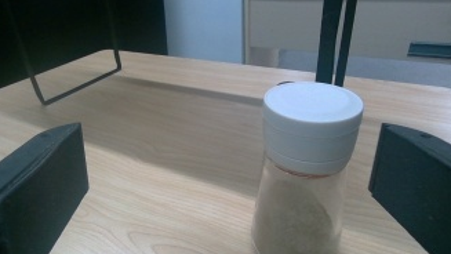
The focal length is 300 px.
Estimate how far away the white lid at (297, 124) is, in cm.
18.8
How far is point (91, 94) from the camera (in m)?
0.65
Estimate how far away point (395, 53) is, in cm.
152.3
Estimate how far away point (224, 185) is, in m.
0.34
